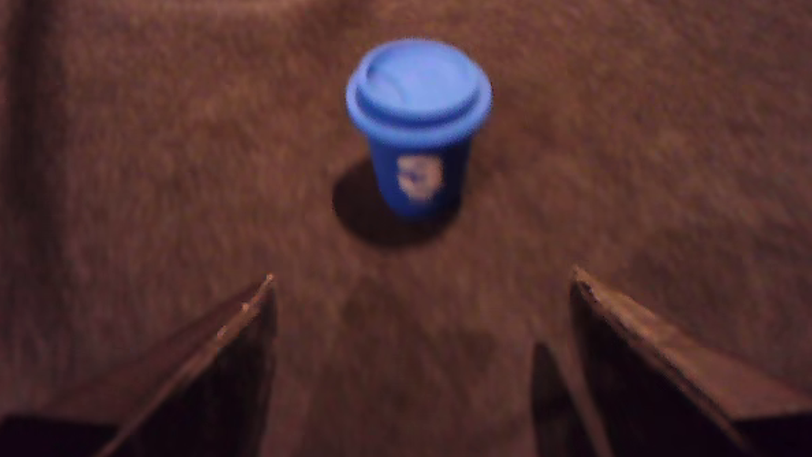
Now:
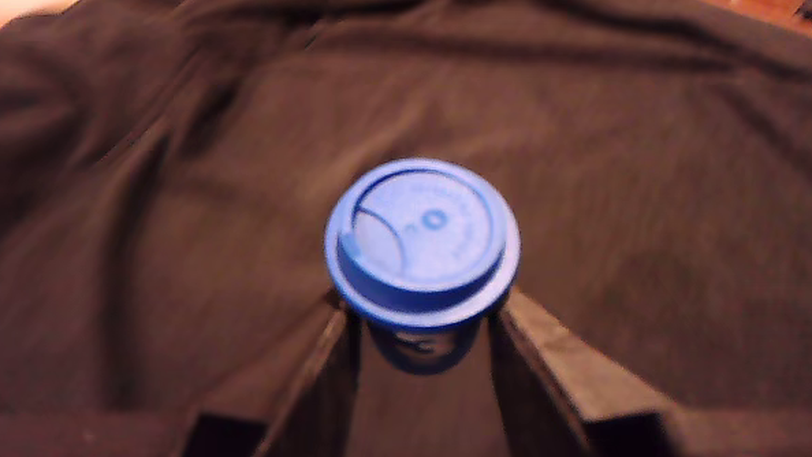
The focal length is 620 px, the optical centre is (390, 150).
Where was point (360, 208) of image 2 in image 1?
moved
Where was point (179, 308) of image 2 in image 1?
[118, 29]
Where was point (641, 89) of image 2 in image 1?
out of view
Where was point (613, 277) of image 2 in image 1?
[626, 2]
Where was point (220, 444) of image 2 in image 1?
on the gripper
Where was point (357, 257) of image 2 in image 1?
moved
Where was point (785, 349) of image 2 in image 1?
out of view
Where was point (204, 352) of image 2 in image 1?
[145, 67]
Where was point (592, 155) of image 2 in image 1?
out of view
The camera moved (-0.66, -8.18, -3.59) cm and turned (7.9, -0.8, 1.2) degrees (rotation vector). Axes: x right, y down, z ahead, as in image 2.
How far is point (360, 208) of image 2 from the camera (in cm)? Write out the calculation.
Same point in image 1: it moved, so can't triangulate
Estimated depth ≈ 11.2 cm
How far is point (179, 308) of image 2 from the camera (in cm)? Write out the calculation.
Same point in image 1: (118, 29)
Lens distortion: small
With the camera's turn undone = (118, 29) rotated by (-7.9, 0.8, -1.2) degrees = (131, 122)
Disparity in y = 122 - 308 = -186 px
Pixels from centre = 122 - 150 = -28 px
Depth = (focal length * move down - pixels from centre * move ahead) / disparity = (620 * (-8.18) - (-28) * (-3.59)) / (-186) = (-5071.6 - 100.52) / (-186) = -5172.12 / (-186) = 27.8 cm
